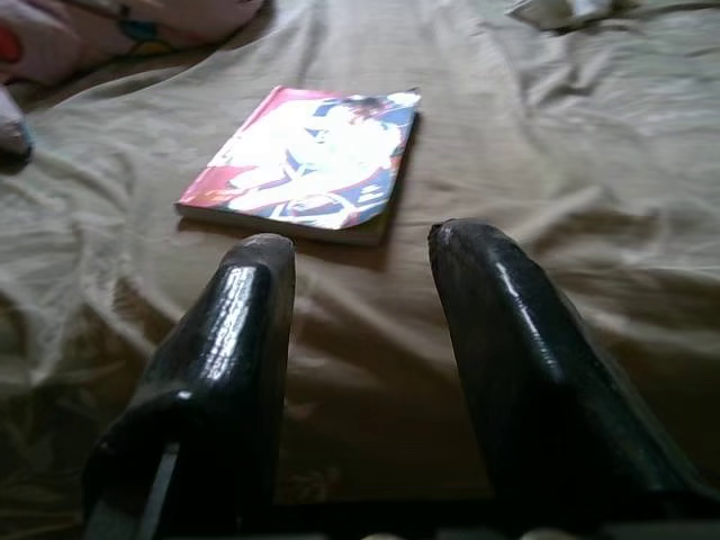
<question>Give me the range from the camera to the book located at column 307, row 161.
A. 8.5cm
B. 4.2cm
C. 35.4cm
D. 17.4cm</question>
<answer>C.</answer>
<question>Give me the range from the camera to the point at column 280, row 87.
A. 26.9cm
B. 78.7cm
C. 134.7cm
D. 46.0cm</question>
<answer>D.</answer>
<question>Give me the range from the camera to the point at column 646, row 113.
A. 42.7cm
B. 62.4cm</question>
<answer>A.</answer>
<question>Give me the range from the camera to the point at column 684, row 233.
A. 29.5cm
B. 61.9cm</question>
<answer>A.</answer>
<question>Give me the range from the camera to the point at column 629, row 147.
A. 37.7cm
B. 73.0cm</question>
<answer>A.</answer>
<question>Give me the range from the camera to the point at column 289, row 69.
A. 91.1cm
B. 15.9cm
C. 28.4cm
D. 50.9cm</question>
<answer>D.</answer>
